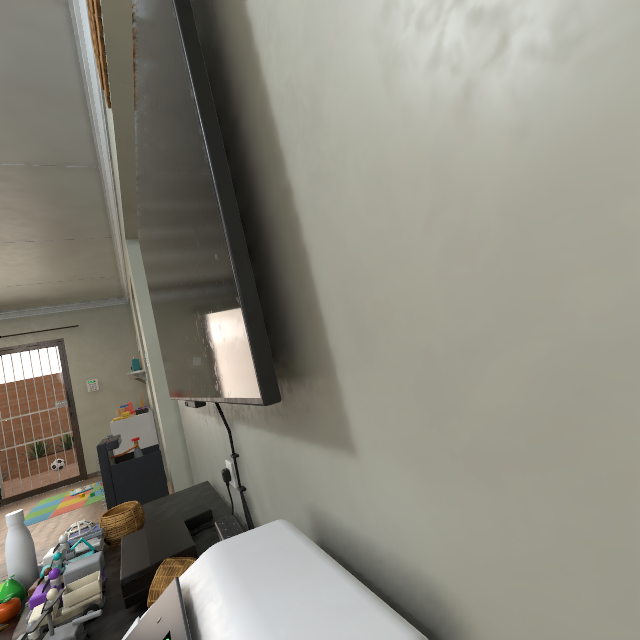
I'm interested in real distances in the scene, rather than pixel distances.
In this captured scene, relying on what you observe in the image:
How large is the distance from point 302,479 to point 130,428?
3946mm

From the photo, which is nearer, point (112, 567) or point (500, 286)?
point (500, 286)

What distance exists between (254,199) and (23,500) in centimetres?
624.3

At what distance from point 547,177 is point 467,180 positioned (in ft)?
0.183

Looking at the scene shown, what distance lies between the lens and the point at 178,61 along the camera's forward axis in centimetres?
52.9

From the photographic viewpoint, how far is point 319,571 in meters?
0.432

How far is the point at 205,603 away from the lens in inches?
17.12

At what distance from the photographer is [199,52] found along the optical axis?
0.499m

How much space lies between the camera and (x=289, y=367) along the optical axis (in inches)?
23.80

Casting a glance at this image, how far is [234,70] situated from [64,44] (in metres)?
1.667

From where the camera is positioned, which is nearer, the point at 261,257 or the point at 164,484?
the point at 261,257

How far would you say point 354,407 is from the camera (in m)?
0.440

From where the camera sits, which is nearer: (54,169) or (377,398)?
(377,398)

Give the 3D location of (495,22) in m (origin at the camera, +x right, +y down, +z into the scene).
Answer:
(0.108, -0.182, 0.218)

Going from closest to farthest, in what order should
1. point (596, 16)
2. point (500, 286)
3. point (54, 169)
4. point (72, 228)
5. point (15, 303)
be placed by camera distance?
point (596, 16) < point (500, 286) < point (54, 169) < point (72, 228) < point (15, 303)

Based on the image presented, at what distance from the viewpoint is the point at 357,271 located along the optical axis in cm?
38.7

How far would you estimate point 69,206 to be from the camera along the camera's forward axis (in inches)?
113.61

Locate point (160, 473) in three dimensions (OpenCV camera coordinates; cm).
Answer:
(-114.2, 109.9, 254.5)

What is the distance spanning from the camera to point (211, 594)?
17.45 inches

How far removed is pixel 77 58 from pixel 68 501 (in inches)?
175.31

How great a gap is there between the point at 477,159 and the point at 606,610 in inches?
11.72

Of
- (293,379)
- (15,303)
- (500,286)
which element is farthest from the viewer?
(15,303)

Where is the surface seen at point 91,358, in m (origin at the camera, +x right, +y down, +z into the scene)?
(-3.497, 0.589, 5.442)
